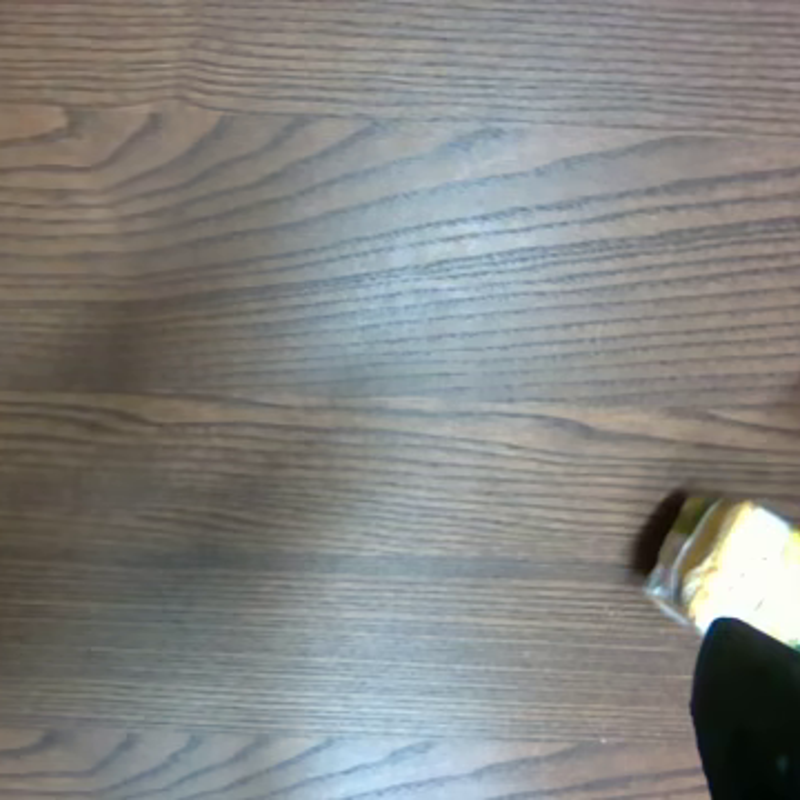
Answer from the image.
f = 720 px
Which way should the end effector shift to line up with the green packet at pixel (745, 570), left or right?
right

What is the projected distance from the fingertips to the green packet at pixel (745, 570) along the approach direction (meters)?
0.161 meters

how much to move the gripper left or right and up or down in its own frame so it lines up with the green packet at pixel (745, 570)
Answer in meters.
right by 0.178 meters, down by 0.117 meters

